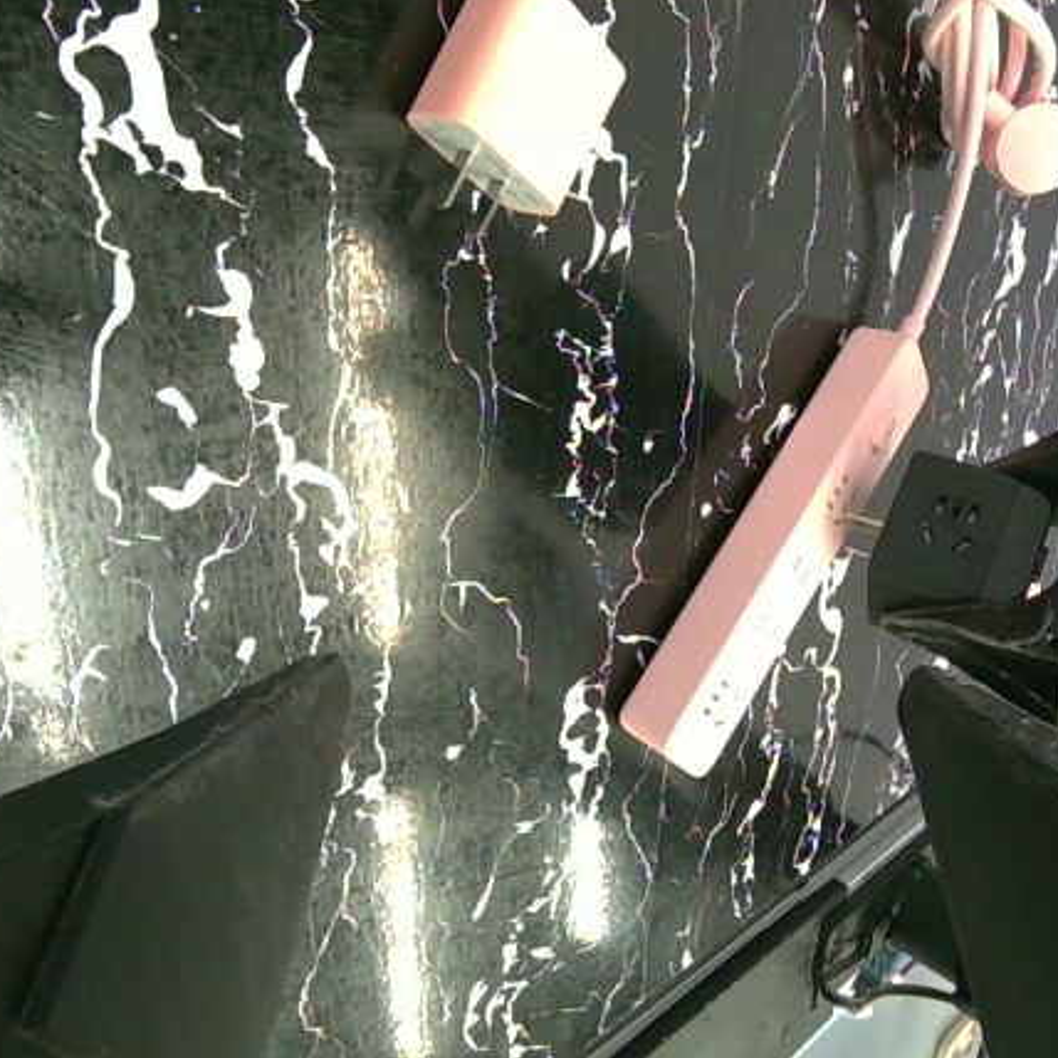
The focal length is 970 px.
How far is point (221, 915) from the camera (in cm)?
10.3
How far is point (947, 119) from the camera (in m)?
0.404
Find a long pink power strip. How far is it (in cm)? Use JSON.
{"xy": [737, 621], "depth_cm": 37.4}
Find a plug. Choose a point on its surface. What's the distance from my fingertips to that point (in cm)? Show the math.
Where the fingertips would meet: pixel (626, 680), depth ~ 14.9 cm
Plug: pixel (517, 95), depth ~ 23.1 cm
Ahead = object depth - fingertip depth = 23.1 - 14.9 = 8.2 cm
Right of the fingertips ~ -2.7 cm
Down from the fingertips ~ -13.0 cm
Straight-line distance = sqrt(ahead**2 + right**2 + down**2) = sqrt(8.2**2 + (-2.7)**2 + (-13.0)**2) = 15.6 cm
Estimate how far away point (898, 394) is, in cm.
41.1
